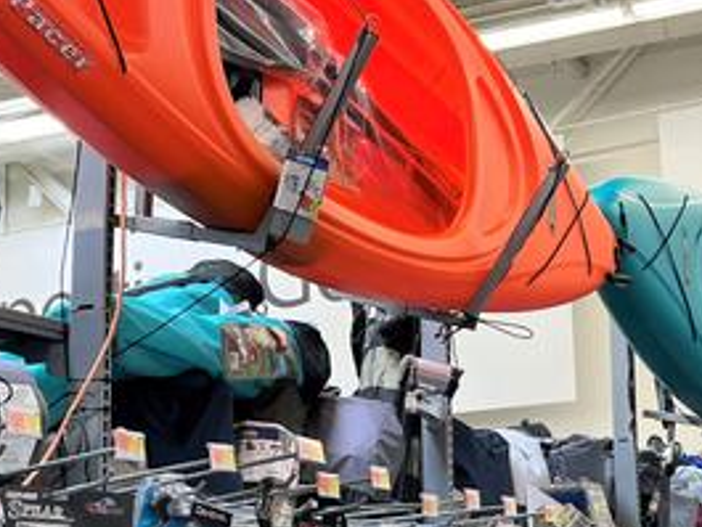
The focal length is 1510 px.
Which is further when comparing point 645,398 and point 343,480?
point 645,398

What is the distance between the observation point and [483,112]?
8.55ft

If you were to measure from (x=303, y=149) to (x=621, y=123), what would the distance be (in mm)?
8538

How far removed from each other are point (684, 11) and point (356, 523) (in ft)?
22.8

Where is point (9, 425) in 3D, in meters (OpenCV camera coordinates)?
(-0.42, 0.20, 1.93)

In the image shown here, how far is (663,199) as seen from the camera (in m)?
3.35

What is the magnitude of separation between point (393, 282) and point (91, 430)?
490 mm

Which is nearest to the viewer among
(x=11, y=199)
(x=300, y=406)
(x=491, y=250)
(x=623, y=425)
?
(x=491, y=250)

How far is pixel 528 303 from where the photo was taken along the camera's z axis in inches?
107

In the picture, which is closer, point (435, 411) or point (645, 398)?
point (435, 411)

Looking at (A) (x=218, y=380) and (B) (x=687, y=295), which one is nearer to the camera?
(A) (x=218, y=380)

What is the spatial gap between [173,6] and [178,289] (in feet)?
3.08

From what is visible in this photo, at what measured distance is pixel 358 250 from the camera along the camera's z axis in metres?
2.18

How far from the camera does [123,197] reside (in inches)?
90.3

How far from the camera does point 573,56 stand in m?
10.4

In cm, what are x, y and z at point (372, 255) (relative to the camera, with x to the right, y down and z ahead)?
(3, -1, 221)

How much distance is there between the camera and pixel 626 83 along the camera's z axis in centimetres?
1037

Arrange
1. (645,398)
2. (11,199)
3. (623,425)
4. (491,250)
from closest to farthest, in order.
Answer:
(491,250), (623,425), (645,398), (11,199)

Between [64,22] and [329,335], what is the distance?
8524mm

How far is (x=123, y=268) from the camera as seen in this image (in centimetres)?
228

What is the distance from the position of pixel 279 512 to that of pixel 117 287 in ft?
1.39

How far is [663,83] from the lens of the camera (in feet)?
33.5

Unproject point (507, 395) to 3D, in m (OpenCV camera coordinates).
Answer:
(1.03, 0.87, 9.91)
